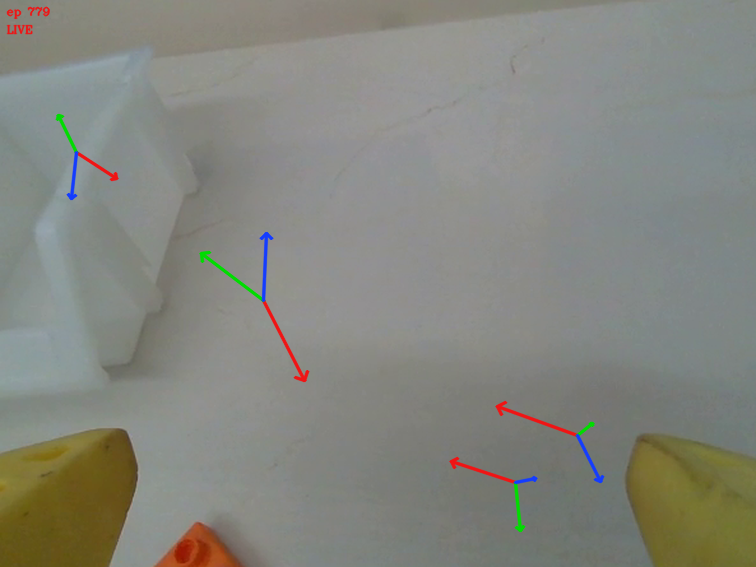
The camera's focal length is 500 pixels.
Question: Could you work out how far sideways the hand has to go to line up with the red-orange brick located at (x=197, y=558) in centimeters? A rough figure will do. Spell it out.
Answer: six centimetres left

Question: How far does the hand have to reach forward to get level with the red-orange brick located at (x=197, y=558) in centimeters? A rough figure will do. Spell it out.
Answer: four centimetres

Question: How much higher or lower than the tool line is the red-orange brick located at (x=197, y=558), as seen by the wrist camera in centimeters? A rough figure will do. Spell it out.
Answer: eight centimetres down

